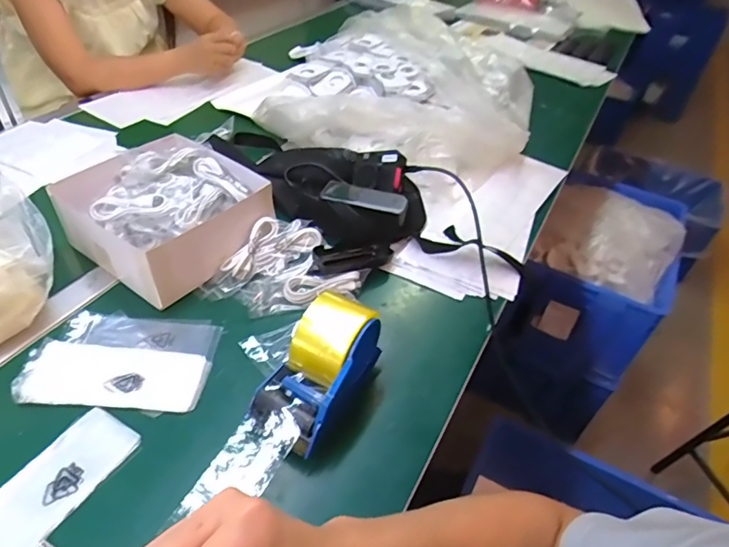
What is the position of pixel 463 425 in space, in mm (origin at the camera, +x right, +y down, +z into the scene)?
(257, 395, 1281)

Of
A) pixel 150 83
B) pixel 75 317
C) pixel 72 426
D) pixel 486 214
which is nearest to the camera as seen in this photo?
pixel 72 426

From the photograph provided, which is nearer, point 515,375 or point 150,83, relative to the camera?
point 150,83

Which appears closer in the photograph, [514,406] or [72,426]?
[72,426]

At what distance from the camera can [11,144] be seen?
2.780ft

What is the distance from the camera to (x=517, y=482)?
125.3cm

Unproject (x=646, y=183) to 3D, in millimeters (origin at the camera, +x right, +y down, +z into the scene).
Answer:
(1275, -406, 2226)

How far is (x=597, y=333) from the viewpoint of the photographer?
1199mm

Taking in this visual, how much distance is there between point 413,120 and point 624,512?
0.967 m

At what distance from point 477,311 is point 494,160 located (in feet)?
1.250

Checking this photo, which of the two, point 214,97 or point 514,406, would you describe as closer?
point 214,97

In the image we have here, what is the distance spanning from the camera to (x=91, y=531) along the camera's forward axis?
0.421 meters

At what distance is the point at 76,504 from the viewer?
43.7cm

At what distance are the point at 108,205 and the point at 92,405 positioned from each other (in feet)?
0.907

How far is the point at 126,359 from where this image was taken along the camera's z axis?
0.540m

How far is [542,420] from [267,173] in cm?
103.4

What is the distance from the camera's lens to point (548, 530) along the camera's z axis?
39.4 cm

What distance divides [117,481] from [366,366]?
26.1 centimetres

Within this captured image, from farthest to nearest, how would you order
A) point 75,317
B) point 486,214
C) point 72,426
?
1. point 486,214
2. point 75,317
3. point 72,426

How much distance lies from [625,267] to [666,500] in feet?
1.714

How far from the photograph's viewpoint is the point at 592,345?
122.5cm

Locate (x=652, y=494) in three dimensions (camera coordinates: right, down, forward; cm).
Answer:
(60.5, 46.4, 103.5)

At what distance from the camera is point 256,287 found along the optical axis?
62.1cm
